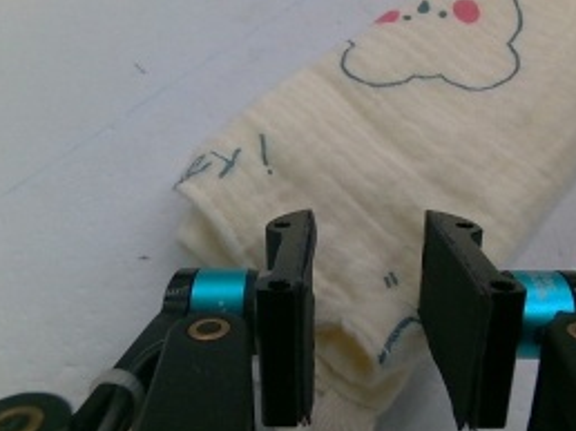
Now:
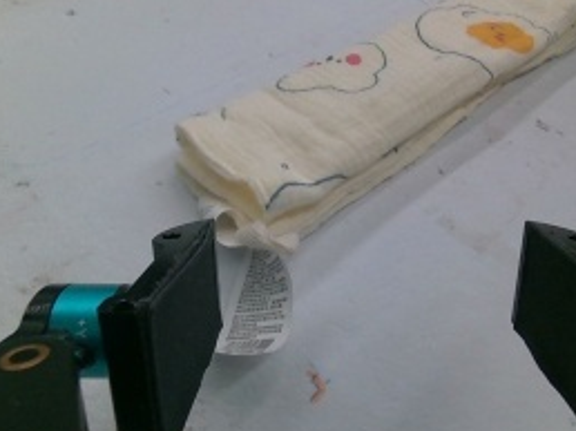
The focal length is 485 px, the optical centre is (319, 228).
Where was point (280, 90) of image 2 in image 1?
[350, 79]
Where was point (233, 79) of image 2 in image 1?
[248, 38]
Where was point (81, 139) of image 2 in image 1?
[2, 173]
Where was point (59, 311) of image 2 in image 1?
on the gripper
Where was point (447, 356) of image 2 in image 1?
out of view
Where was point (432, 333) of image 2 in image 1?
out of view
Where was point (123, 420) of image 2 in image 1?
on the gripper
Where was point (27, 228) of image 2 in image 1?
out of view
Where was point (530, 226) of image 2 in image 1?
on the gripper
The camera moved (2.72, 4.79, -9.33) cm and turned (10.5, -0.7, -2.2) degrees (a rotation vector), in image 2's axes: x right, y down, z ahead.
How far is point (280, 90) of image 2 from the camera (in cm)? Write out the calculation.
Same point in image 1: (350, 79)
Lens distortion: small
With the camera's turn undone = (350, 79) rotated by (-10.5, 0.7, 2.2) degrees = (359, 173)
Shift in y = 173 − 90 = 83 px
Pixels from centre = 173 − 228 = -55 px
Depth = (focal length × move down − pixels from centre × move ahead) ÷ shift = (485 × 4.79 − (-55) × (-9.33)) ÷ 83 = (2323.15 − 513.15) ÷ 83 = 1810 ÷ 83 = 21.8 cm
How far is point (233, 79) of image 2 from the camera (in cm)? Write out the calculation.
Same point in image 1: (248, 38)
Lens distortion: small
With the camera's turn undone = (248, 38) rotated by (-10.5, 0.7, 2.2) degrees = (263, 133)
Shift in y = 133 − 79 = 54 px
Pixels from centre = 133 − 228 = -95 px
Depth = (focal length × move down − pixels from centre × move ahead) ÷ shift = (485 × 4.79 − (-95) × (-9.33)) ÷ 54 = (2323.15 − 886.35) ÷ 54 = 1436.8 ÷ 54 = 26.6 cm
